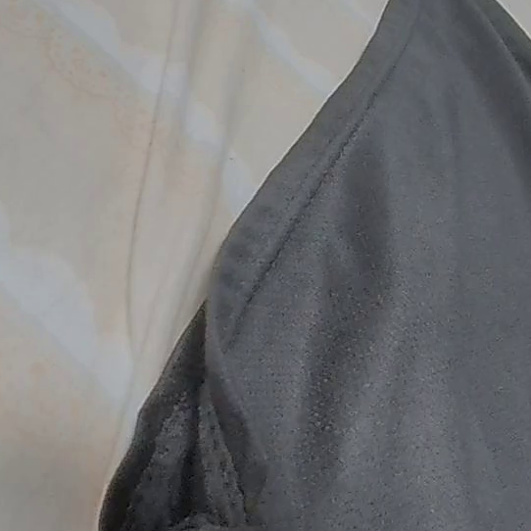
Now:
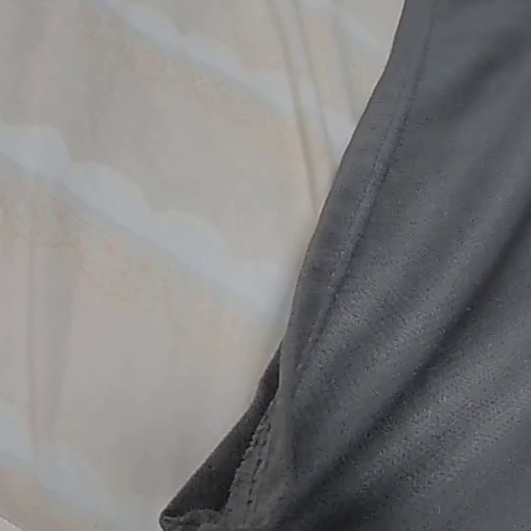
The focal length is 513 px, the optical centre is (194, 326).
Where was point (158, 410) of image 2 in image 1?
out of view
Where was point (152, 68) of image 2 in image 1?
[7, 14]
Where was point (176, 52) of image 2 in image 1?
[44, 5]
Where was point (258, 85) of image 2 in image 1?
[124, 60]
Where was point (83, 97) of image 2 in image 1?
out of view
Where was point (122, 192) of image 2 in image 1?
out of view
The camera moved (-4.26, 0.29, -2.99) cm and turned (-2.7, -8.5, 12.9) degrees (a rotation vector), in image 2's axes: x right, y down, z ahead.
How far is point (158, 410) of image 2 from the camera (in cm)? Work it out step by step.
Match in image 1: out of view, so can't triangulate
Depth by eye ≈ 13.8 cm
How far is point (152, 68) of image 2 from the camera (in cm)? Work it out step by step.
Match in image 1: (7, 14)
Lens distortion: too large to triangulate
Depth by eye ≈ 17.2 cm
